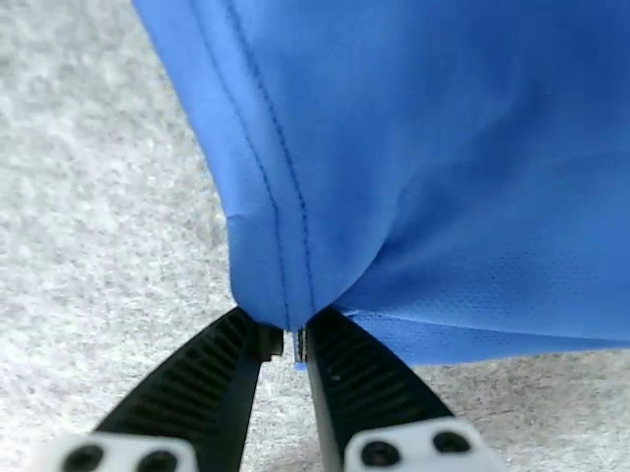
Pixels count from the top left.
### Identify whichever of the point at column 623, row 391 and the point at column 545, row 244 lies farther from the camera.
The point at column 623, row 391.

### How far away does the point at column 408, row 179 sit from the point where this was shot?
10.8 centimetres.

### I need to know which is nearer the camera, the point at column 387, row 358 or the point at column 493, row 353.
The point at column 387, row 358.

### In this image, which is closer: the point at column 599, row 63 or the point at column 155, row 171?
The point at column 599, row 63.

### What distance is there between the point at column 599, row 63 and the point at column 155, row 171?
10.2 centimetres.

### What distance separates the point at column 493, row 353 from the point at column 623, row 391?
6.8 centimetres.

